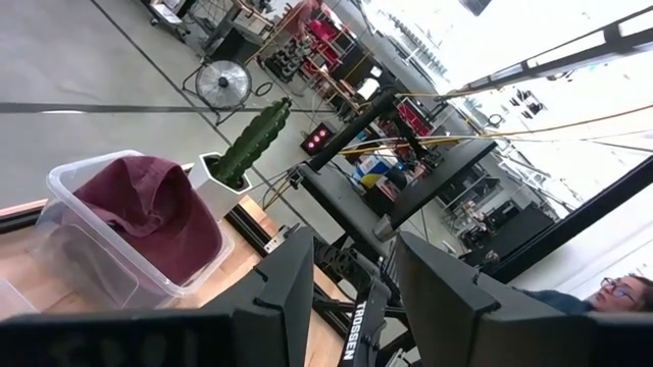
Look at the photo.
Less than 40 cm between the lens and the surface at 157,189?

no

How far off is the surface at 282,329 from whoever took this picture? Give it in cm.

Estimated at 6.0 cm.

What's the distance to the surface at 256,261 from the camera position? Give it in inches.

Around 32.2 in.

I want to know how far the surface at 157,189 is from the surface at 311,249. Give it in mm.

About 484 mm.

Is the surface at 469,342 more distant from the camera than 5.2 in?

no

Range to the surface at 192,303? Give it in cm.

It's 61.0 cm away.

